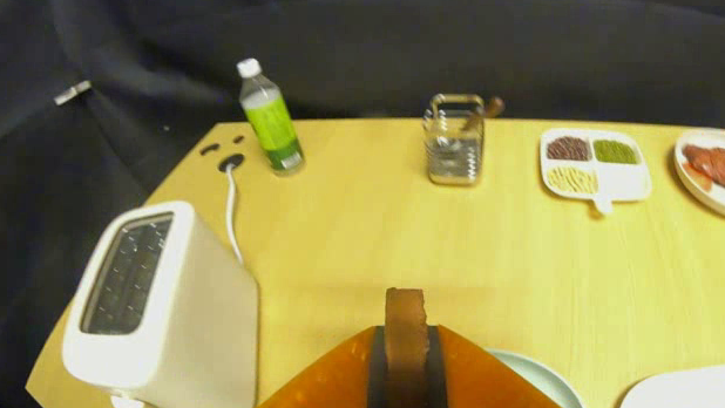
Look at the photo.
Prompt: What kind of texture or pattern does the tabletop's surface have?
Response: A light wood look

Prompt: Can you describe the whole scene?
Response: A light wooden table stands against dark fabric, with a white appliance at the left and a plastic bottle behind it. Towards the back are a clear container, a white sectioned dish of small foods and a plate of reddish food. An orange and black gripper enters from the bottom, partly covering a pale plate.

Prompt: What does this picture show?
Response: A gripper reaches over a light wooden table holding a white toaster-like appliance, a bottle, a clear container and some dishes of food.

Prompt: is the spot at (495, 305) closer than 8.1 inches to the camera
True or false?
Response: False

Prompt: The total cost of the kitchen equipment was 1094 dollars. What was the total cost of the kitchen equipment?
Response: 1094 dollars

